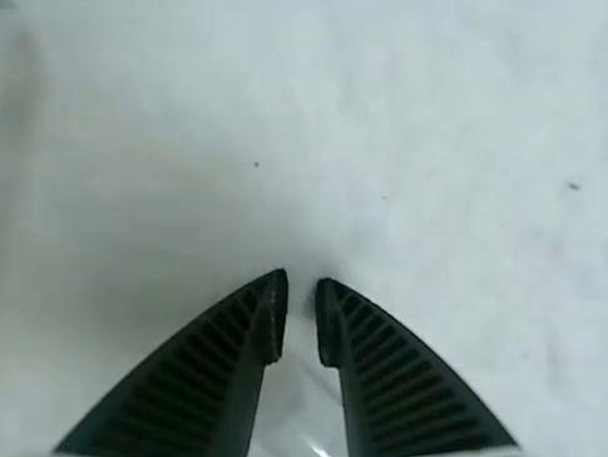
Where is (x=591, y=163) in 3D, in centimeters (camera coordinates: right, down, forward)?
(5.9, -1.3, 11.3)

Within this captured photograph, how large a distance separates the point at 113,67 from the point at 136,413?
6.6cm

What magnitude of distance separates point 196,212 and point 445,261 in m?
0.06

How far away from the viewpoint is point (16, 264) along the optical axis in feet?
0.43

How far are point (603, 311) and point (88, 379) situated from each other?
12.4 centimetres

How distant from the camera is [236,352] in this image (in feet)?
0.35

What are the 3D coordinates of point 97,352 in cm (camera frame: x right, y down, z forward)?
(-5.0, 3.0, 14.0)

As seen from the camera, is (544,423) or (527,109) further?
(544,423)

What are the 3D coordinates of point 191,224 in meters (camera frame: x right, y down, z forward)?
(-0.025, -0.001, 0.125)

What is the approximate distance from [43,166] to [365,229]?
0.07 metres

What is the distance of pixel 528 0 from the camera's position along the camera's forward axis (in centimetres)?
10.3

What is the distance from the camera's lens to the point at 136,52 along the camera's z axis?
113 mm

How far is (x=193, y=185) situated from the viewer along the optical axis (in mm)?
122

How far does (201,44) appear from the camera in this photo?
0.11 m

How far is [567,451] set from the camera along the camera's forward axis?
14.0 cm

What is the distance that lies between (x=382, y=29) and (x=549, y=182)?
0.05 m

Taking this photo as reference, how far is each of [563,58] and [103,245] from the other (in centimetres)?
10.3

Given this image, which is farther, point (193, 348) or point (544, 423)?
point (544, 423)

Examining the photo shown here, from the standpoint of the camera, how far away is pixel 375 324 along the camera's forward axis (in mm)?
111

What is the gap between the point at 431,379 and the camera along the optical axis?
0.320 ft
